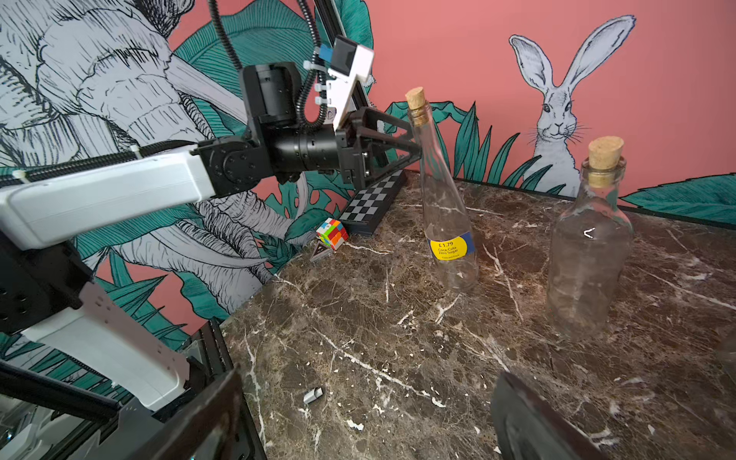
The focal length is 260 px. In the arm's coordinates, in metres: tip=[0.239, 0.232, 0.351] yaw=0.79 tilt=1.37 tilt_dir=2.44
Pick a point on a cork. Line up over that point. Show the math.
Cork: at (604, 149)
Spot straight below the gripper: below the picture
Error right in the picture ≈ 0.191 m
Error up in the picture ≈ 0.168 m
Picture right, in the arm's axes = (cos(yaw), sin(yaw)) = (cos(0.79), sin(0.79)) = (0.704, 0.710)
Picture up, in the arm's axes = (-sin(yaw), cos(yaw)) = (-0.710, 0.704)
Move = error right * picture right + error up * picture up = 0.191 * (0.704, 0.710) + 0.168 * (-0.710, 0.704) = (0.015, 0.254) m
New position = tip + move = (0.239, 0.232) + (0.015, 0.254) = (0.254, 0.486) m
Distance to move = sqrt(0.015^2 + 0.254^2) = 0.254 m
Lined up before the move (within 0.02 m)? 0.254 >= 0.02, so no
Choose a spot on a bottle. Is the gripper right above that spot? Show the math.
Bottle: at (448, 235)
Spot straight below the gripper: below the picture
Error right in the picture ≈ 0.064 m
Error up in the picture ≈ 0.271 m
Picture right, in the arm's axes = (cos(yaw), sin(yaw)) = (cos(0.79), sin(0.79)) = (0.704, 0.710)
Picture up, in the arm's axes = (-sin(yaw), cos(yaw)) = (-0.710, 0.704)
Move = error right * picture right + error up * picture up = 0.064 * (0.704, 0.710) + 0.271 * (-0.710, 0.704) = (-0.147, 0.236) m
New position = tip + move = (0.239, 0.232) + (-0.147, 0.236) = (0.092, 0.468) m
Distance to move = sqrt((-0.147)^2 + 0.236^2) = 0.278 m
Lined up (within 0.02 m)? 0.278 >= 0.02, so no
